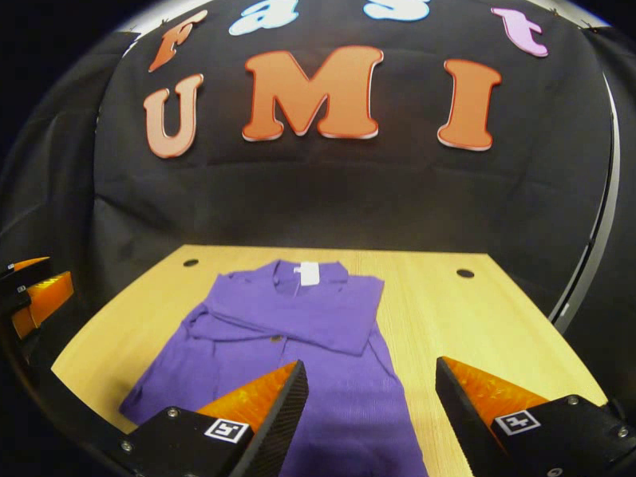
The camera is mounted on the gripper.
Query: How far away does the spot at (410,147) sit from the point where this was shot, in metres? A rough figure will do.
Result: 0.58 metres
Query: Between the spot at (495,341) and the spot at (144,240), which is further from where the shot was taken?
Result: the spot at (144,240)
Query: Quick one: the spot at (215,371) nearer the lens than the spot at (329,182)? Reply YES or NO.
Result: YES
Query: What is the distance between the camera and the spot at (368,167), in metres? A rough figure will do.
Result: 0.63 metres
Query: distance camera the spot at (334,350)
Give it in metres. A rough figure will do.
Result: 0.37 metres
